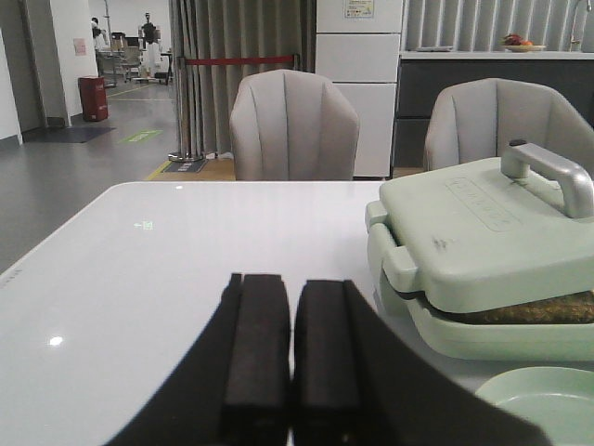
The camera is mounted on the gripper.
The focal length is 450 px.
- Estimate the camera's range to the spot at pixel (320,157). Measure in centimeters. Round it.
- 179 cm
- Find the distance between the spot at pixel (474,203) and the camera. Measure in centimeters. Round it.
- 45 cm
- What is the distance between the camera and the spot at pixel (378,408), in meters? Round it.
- 0.07 m
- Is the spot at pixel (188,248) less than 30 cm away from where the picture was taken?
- no
